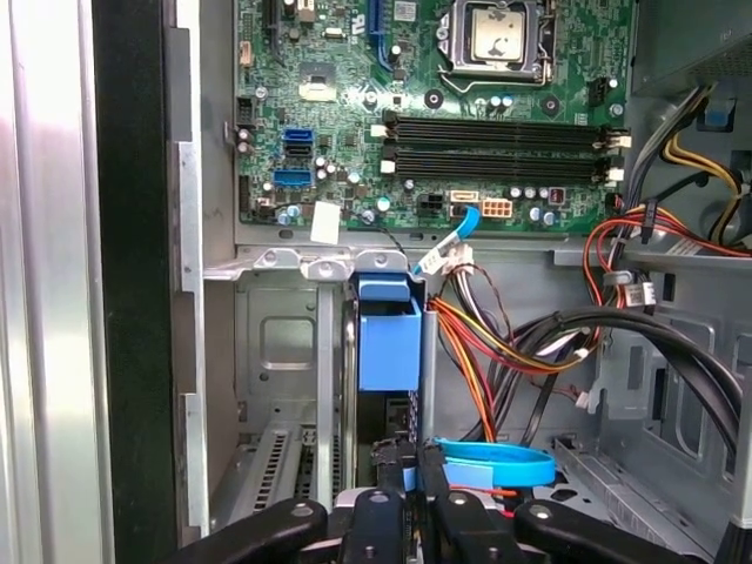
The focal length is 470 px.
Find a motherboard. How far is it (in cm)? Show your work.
Position in the image: (405, 112)
Endpoints: (235, 116), (623, 116)
Size in the image = 623 − 235 = 388 px
Actual size ≈ 24.7 cm
Distance from the camera = focal length × actual size ÷ size in the image = 470 × 24.7 ÷ 388 = 29.9 cm
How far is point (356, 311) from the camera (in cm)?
15.8
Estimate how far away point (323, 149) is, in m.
0.289
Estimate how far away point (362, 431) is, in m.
0.167
